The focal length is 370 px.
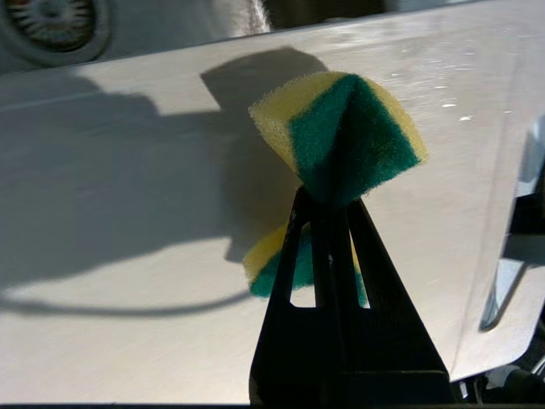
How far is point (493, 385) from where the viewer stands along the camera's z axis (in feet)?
1.77

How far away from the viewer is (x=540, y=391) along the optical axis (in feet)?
1.63

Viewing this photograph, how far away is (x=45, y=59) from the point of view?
1.409 feet

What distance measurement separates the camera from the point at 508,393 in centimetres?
51.7
